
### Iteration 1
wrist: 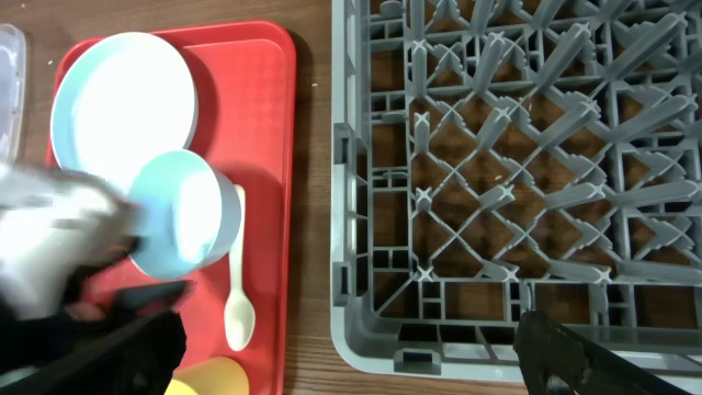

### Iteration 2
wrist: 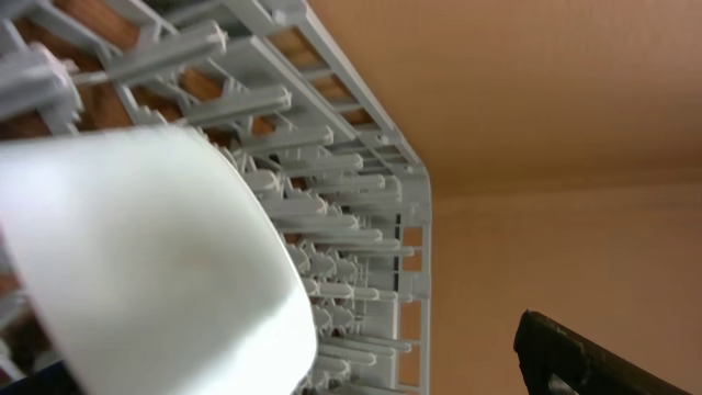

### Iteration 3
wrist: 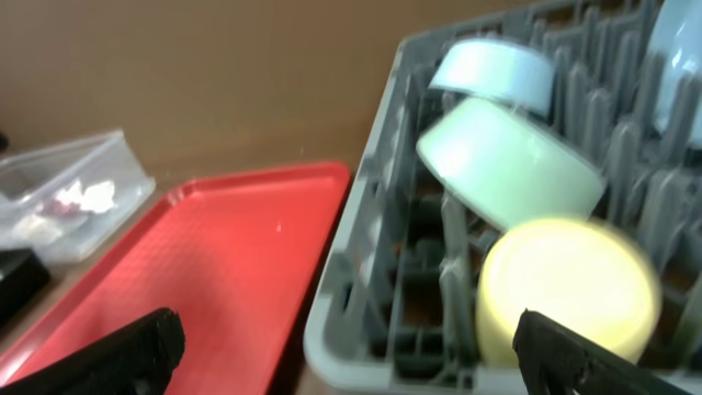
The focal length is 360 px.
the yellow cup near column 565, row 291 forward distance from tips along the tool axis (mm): 32
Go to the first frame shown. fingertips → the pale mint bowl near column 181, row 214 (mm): 328
